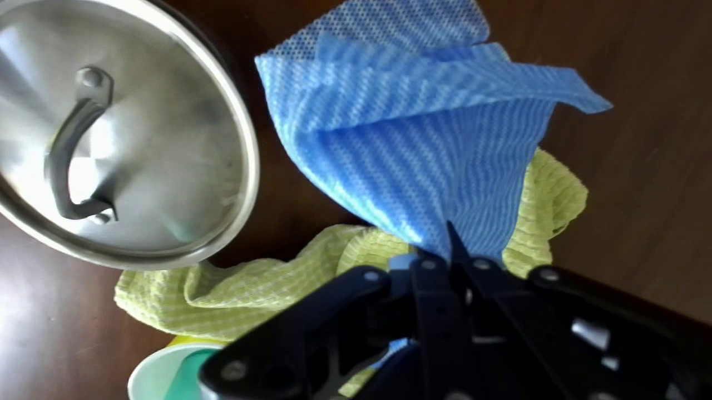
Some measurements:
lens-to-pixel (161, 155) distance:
0.276 metres
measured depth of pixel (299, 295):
0.350 metres
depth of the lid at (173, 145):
0.273 metres
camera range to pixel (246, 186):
0.276 metres
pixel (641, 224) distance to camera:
0.399 metres
